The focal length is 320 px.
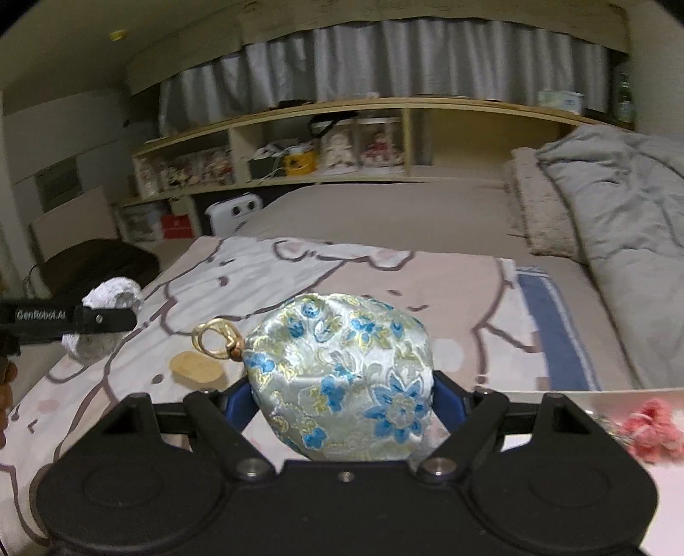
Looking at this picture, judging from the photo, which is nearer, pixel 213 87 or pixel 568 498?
pixel 568 498

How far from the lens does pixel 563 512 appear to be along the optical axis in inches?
1.39

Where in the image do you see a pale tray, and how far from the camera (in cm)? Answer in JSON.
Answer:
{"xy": [607, 400], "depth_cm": 24.1}

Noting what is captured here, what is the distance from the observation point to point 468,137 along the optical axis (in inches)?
43.95

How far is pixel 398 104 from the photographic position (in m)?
0.907

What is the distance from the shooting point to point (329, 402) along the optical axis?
0.344 ft

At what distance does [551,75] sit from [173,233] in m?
1.985

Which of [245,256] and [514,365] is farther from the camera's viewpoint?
[245,256]

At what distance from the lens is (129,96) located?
1.719 metres

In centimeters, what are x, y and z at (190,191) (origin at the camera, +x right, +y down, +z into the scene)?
(-76.3, -49.7, 132.9)

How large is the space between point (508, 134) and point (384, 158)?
0.534 meters

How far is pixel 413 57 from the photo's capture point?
3.403ft

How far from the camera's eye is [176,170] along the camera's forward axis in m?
1.396

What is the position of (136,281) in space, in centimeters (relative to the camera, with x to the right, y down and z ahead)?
(-83.3, -5.6, 103.6)

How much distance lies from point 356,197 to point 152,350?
0.744 metres

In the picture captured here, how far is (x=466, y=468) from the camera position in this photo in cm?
5.4

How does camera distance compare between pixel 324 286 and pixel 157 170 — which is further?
pixel 157 170

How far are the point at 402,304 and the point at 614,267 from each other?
0.405 meters
